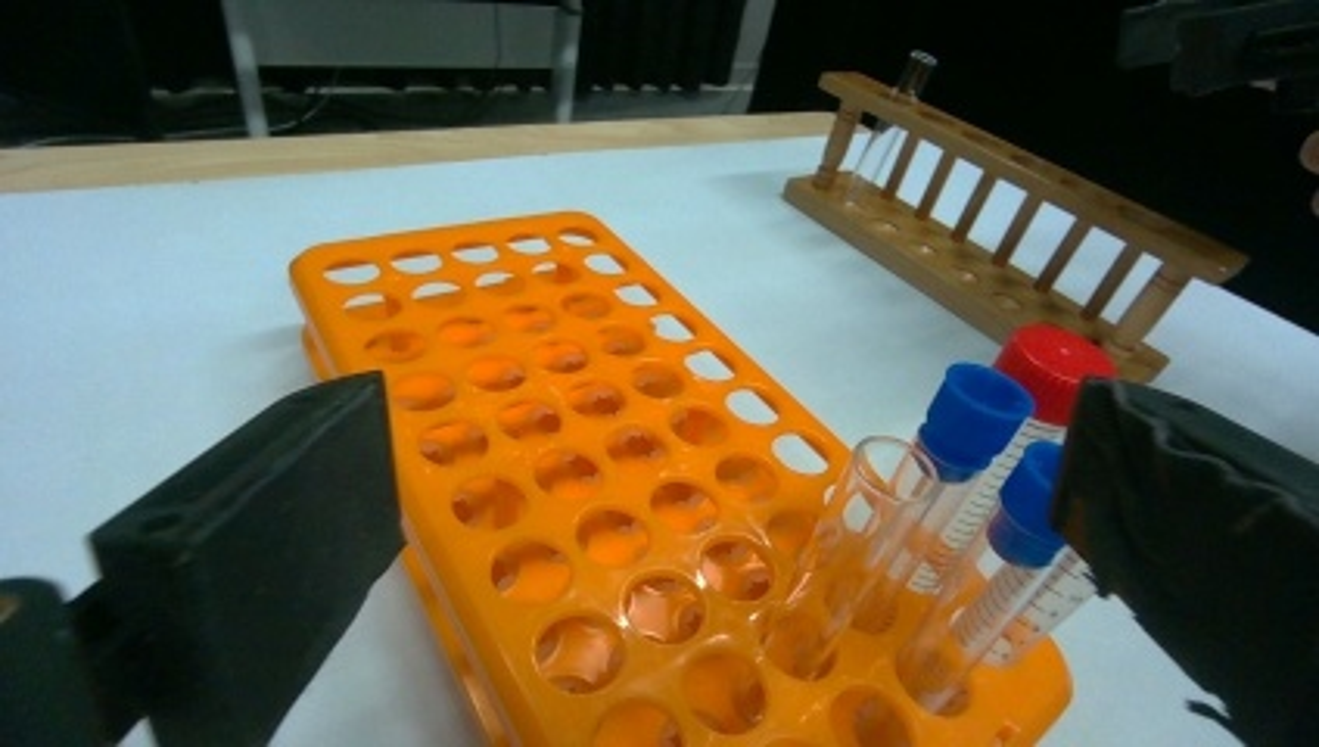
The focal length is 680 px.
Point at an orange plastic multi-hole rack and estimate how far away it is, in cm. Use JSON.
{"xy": [620, 468], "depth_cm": 18.4}
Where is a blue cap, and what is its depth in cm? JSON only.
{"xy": [1025, 536], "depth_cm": 11.9}
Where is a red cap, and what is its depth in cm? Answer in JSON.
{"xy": [1049, 356], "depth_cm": 13.2}
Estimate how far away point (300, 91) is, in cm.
192.6
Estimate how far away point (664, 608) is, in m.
0.16
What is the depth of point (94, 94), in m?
1.35
